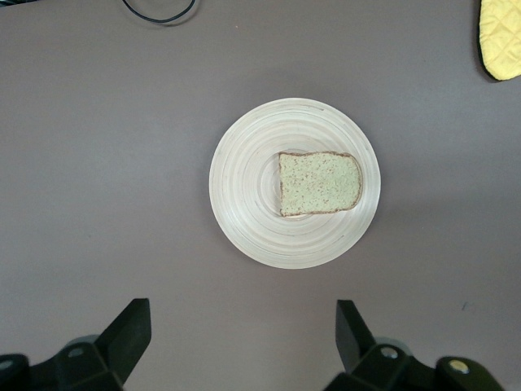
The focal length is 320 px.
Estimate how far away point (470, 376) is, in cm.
9.2
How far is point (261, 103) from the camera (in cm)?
58.7
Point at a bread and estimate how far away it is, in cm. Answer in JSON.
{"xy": [321, 182], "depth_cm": 56.4}
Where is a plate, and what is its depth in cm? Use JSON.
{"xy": [299, 125], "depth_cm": 56.2}
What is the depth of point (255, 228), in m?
0.59
